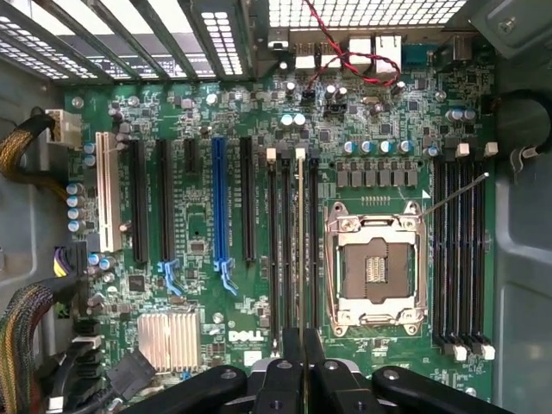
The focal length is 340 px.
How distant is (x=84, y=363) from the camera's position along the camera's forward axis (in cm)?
25.4

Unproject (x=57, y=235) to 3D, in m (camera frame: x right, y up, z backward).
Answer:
(-0.160, -0.018, -0.247)

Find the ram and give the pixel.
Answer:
[298, 241]

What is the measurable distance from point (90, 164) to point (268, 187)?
0.132m

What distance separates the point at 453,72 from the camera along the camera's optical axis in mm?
253

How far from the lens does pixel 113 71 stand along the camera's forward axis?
0.231m

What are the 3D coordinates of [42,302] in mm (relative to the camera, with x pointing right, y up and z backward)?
(-129, -51, -186)

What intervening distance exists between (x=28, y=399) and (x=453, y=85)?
343 millimetres

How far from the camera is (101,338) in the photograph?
10.28 inches

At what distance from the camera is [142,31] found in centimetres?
17.7

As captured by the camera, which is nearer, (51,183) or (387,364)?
(51,183)

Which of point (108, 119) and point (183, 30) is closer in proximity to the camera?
point (183, 30)

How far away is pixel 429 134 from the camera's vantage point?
0.255 m

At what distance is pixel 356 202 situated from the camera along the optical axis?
25.7 cm

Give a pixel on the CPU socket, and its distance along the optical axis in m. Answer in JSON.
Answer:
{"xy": [378, 267], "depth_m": 0.257}

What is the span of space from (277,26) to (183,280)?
190 mm

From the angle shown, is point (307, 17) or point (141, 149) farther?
point (141, 149)

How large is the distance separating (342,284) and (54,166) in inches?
9.06

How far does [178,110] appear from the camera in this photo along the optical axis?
0.832 ft
